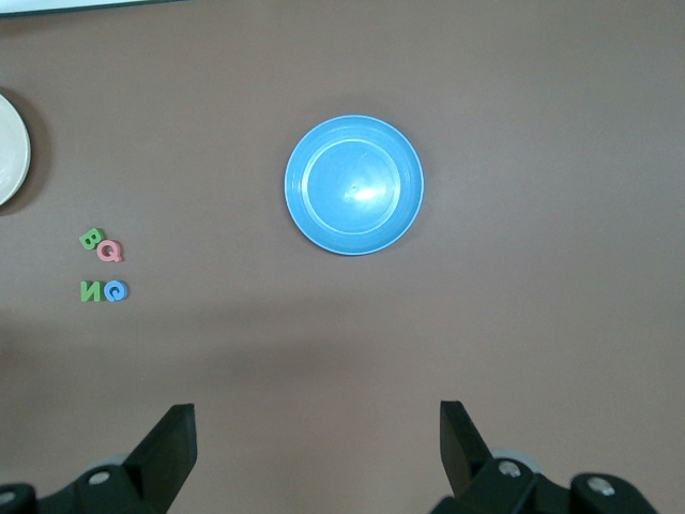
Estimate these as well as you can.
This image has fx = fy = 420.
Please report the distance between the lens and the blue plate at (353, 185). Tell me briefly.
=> From the viewpoint of this photo, the blue plate at (353, 185) is 60.3 centimetres away.
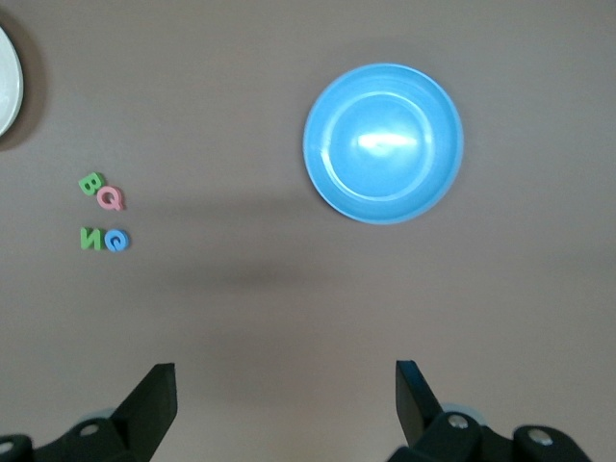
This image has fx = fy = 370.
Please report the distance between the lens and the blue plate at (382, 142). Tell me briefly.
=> From the viewpoint of this photo, the blue plate at (382, 142) is 48.2 centimetres away.
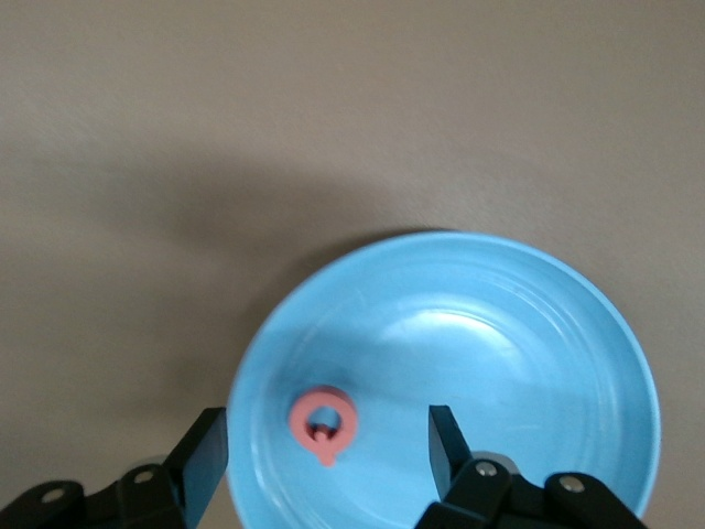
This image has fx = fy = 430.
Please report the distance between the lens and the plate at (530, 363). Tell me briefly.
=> From the viewpoint of this photo, the plate at (530, 363) is 20.4 centimetres away.
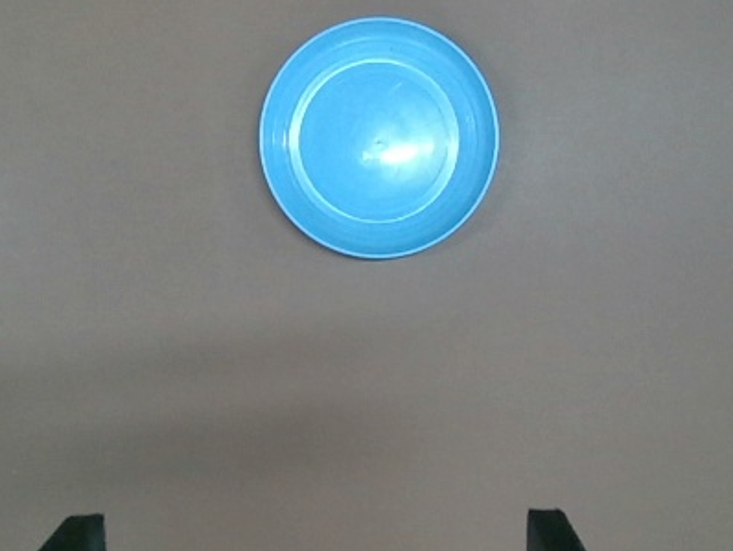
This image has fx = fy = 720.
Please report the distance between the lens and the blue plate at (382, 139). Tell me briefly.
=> From the viewpoint of this photo, the blue plate at (382, 139) is 60.1 centimetres away.
